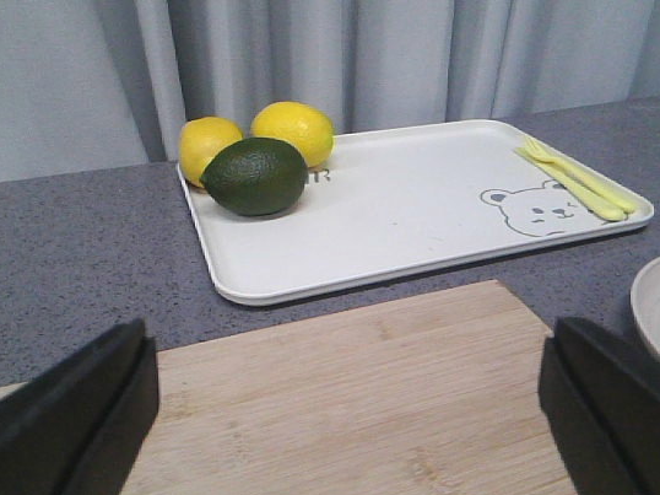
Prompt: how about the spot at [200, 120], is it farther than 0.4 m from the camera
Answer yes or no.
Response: yes

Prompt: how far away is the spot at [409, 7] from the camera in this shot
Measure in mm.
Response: 646 mm

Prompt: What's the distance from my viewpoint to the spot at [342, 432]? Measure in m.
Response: 0.296 m

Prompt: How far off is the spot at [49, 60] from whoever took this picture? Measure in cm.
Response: 53.9 cm

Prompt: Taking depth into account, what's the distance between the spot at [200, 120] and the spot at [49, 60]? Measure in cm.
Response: 14.1 cm

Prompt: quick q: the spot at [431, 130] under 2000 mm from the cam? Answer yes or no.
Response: yes

